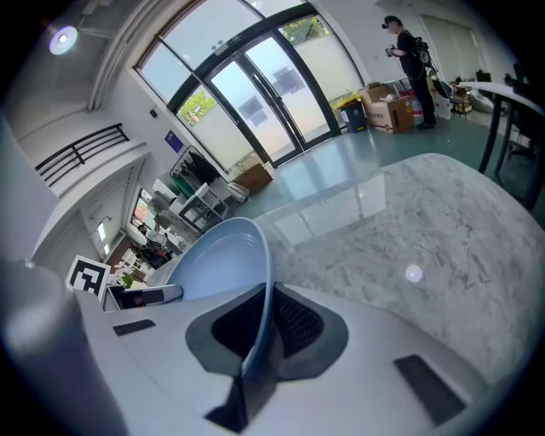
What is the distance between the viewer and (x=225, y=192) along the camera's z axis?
2632 millimetres

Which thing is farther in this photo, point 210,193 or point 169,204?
point 169,204

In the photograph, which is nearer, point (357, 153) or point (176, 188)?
point (357, 153)

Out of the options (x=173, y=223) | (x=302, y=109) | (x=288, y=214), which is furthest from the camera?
(x=173, y=223)

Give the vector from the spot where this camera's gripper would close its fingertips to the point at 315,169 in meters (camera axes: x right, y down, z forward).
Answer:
(0.651, -0.808, 1.664)

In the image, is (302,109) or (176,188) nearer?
(302,109)

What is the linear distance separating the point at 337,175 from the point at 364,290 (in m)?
1.616

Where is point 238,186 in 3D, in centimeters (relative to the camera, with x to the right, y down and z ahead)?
(-66.7, -70.8, 251.0)

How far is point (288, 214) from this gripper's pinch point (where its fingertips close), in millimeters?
121

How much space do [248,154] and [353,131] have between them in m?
2.159

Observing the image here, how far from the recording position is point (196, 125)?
2.150 metres

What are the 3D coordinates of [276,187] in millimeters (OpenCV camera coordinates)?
(74, -549, 2080)

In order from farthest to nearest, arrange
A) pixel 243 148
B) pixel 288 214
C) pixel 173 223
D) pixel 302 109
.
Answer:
pixel 173 223 → pixel 243 148 → pixel 302 109 → pixel 288 214

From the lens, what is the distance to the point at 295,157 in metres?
2.491

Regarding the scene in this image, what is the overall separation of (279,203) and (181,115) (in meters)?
2.908

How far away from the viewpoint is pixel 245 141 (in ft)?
7.865

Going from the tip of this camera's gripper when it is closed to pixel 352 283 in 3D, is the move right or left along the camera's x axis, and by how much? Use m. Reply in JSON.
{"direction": "right", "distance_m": 0.074}

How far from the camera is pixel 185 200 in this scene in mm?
2665

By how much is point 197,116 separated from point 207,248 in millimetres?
3219

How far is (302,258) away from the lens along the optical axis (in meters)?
0.135

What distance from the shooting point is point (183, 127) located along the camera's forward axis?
6.668 ft

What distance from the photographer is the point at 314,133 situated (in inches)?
87.11

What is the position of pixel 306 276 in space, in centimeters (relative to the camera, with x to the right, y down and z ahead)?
(3.4, 5.5, 11.9)

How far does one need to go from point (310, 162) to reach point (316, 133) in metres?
0.817

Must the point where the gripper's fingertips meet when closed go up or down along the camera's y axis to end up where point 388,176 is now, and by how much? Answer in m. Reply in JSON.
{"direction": "up", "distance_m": 0.113}

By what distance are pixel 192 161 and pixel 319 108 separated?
8.772 ft

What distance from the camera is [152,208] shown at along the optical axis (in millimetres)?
2687
